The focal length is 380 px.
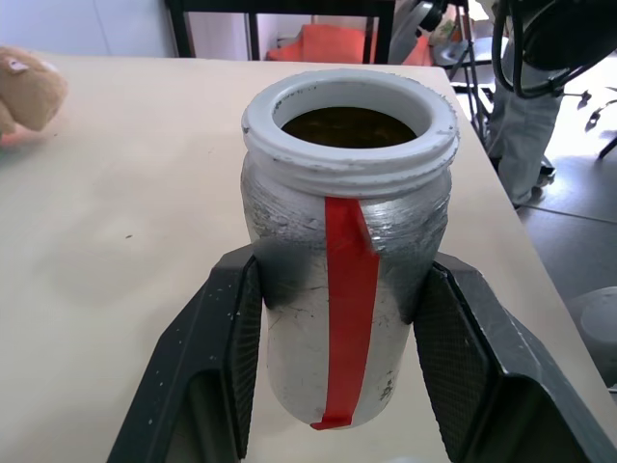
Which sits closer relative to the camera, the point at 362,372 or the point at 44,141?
the point at 362,372

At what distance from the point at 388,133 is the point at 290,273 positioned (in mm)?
38

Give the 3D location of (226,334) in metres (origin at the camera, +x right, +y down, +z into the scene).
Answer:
(-0.014, 0.017, 0.063)

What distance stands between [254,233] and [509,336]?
0.051 metres

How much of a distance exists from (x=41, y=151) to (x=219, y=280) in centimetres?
40.2

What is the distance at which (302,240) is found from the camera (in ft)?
0.225

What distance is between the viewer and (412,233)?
0.222 feet

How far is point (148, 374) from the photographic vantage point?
0.060 m

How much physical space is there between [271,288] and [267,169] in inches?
1.15

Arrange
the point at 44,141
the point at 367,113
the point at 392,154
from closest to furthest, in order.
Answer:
the point at 392,154, the point at 367,113, the point at 44,141

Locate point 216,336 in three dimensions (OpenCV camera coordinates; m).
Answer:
(-0.015, 0.017, 0.063)

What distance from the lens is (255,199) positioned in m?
0.073

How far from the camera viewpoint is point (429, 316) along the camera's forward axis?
0.083 metres

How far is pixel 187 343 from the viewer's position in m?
0.062

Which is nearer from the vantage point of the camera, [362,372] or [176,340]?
[176,340]

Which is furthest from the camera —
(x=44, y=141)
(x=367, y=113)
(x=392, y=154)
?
(x=44, y=141)

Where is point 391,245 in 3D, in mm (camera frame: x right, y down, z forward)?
(15, 2, 67)

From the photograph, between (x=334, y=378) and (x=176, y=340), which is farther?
(x=334, y=378)

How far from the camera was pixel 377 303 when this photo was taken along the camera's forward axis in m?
0.076

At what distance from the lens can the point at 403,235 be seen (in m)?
0.067

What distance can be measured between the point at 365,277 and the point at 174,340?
0.116ft

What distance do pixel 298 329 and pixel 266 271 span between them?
15 mm

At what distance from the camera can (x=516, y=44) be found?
0.251 metres
